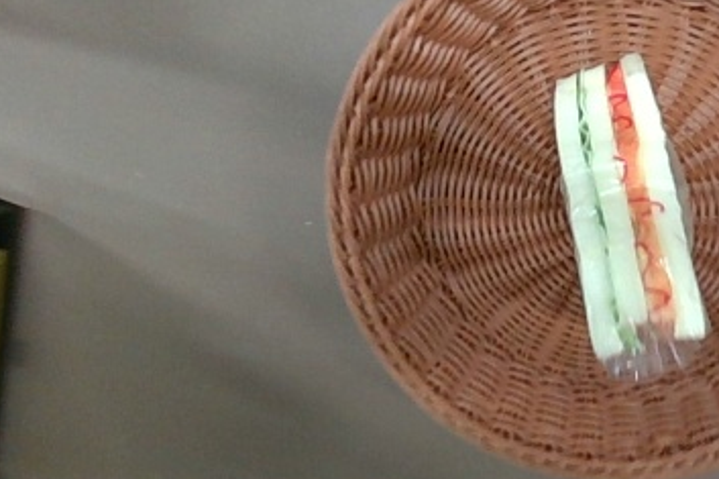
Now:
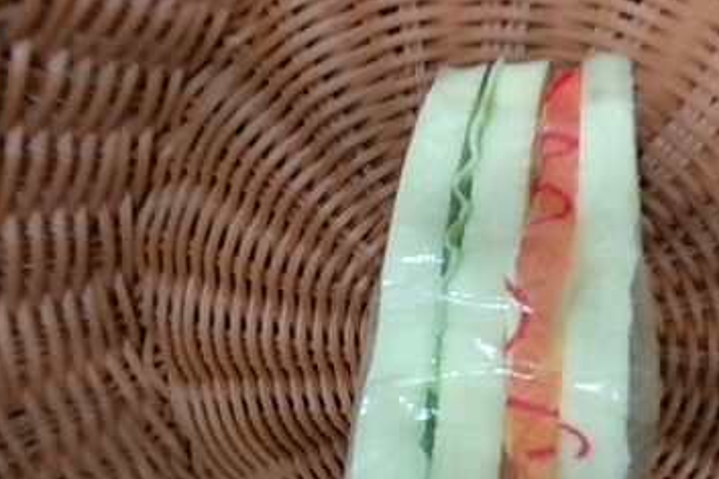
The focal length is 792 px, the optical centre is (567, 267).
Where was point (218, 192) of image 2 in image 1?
[456, 169]
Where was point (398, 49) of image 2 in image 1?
[531, 77]
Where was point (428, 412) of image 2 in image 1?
[597, 210]
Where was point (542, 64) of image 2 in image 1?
[601, 66]
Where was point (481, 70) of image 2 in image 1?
[575, 76]
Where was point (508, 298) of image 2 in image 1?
[616, 162]
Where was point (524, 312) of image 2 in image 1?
[624, 165]
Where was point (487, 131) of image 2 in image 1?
[587, 101]
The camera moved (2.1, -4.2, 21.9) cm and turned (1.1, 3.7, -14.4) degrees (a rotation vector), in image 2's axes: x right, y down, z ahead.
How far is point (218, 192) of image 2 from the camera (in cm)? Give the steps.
Match in image 1: (456, 169)
Lens distortion: small
Without the rotation = (456, 169) rotated by (-1.1, -3.7, 14.4) degrees = (431, 152)
Shift in x = 431 - 218 = 213 px
Pixels from centre = 431 - 567 = -136 px
Depth = (focal length * move right - pixels from centre * move ahead) / shift = (792 * 2.1 - (-136) * 21.9) / 213 = (1663.2 - (-2978.4)) / 213 = 4641.6 / 213 = 21.8 cm
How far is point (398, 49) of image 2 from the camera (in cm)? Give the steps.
Match in image 1: (531, 77)
Lens distortion: small
Without the rotation = (531, 77) rotated by (-1.1, -3.7, 14.4) degrees = (527, 83)
Shift in x = 527 - 398 = 129 px
Pixels from centre = 527 - 567 = -40 px
Depth = (focal length * move right - pixels from centre * move ahead) / shift = (792 * 2.1 - (-40) * 21.9) / 129 = (1663.2 - (-876)) / 129 = 2539.2 / 129 = 19.7 cm
